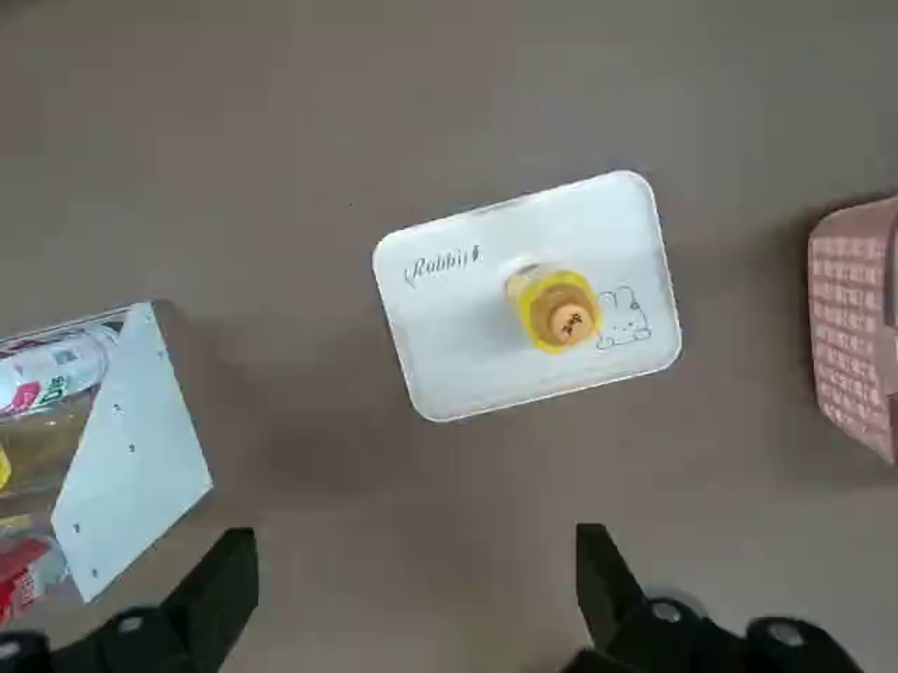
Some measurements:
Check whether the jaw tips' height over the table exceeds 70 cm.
no
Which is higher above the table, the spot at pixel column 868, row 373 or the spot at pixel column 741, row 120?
the spot at pixel column 868, row 373
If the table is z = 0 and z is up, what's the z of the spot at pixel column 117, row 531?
16.0 cm
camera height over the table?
59.9 cm
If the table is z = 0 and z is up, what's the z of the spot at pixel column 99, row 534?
17.9 cm
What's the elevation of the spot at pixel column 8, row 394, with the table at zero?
16.5 cm
